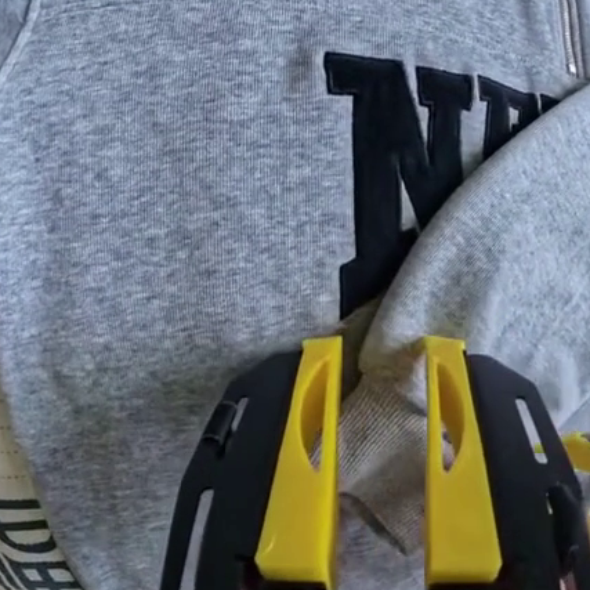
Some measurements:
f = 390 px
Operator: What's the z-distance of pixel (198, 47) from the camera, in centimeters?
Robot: 20.4cm
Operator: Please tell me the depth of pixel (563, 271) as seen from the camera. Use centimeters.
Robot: 27.2cm
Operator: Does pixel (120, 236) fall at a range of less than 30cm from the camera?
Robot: yes
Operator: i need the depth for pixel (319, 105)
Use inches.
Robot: 8.8in
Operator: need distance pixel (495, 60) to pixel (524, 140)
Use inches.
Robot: 2.8in
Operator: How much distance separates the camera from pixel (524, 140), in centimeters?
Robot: 24.2cm
